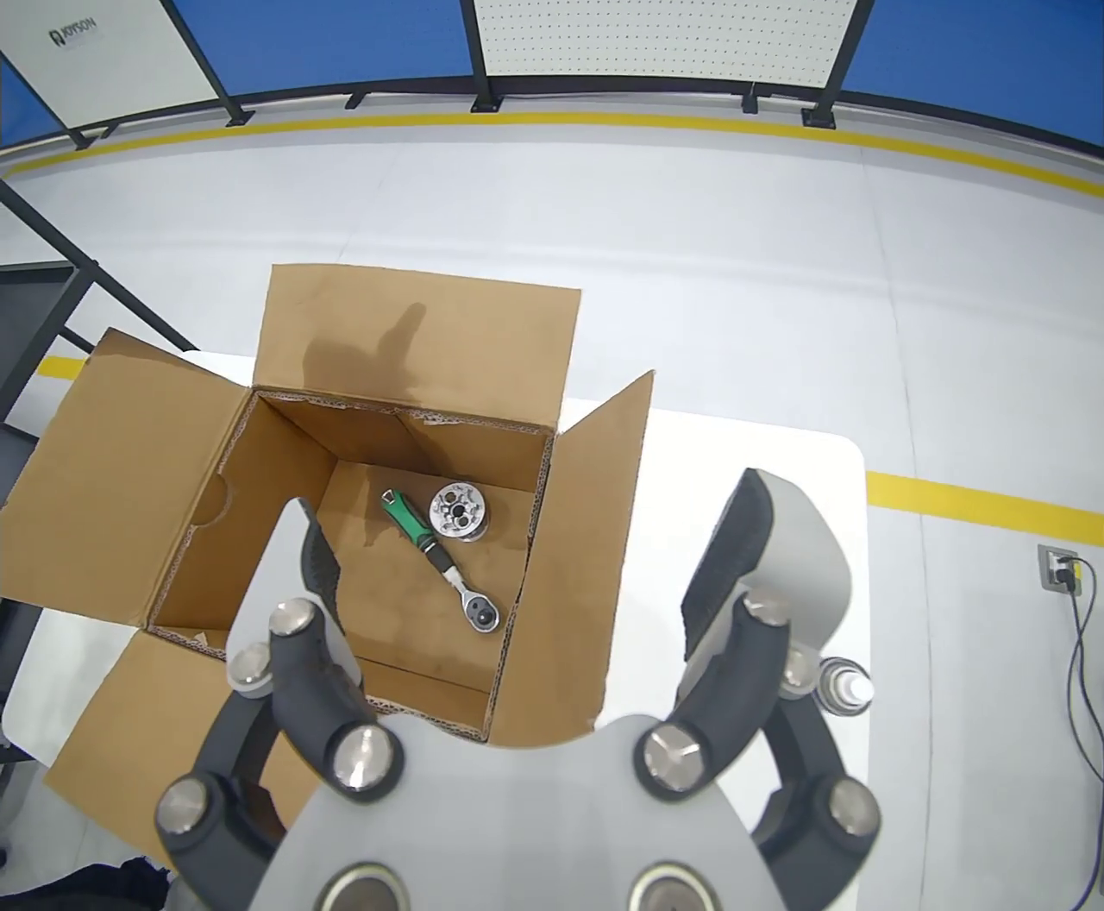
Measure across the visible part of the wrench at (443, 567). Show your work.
Real size ≈ 20.0 cm
Endpoints: (382, 494), (495, 629)
Size in the image = √((495 − 382)² + (629 − 494)²) = 176 px
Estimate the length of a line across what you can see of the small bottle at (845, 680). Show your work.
Real size ≈ 4.5 cm
Endpoints: (840, 716), (849, 659)
Size in the image = √((849 − 840)² + (716 − 659)²) = 58 px
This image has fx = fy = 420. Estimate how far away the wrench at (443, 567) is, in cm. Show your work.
Distance from the camera = focal length × real size ÷ size in the image = 420 × 20.0 ÷ 176 = 47.7 cm
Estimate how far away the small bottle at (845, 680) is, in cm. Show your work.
Distance from the camera = focal length × real size ÷ size in the image = 420 × 4.5 ÷ 58 = 32.6 cm
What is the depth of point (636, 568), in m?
0.451
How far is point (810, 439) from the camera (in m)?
0.481
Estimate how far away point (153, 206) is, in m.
1.850
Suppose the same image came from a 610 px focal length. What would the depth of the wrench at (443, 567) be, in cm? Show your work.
Distance from the camera = focal length × real size ÷ size in the image = 610 × 20.0 ÷ 176 = 69.3 cm
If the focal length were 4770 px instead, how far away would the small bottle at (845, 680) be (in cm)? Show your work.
Distance from the camera = focal length × real size ÷ size in the image = 4770 × 4.5 ÷ 58 = 370.1 cm
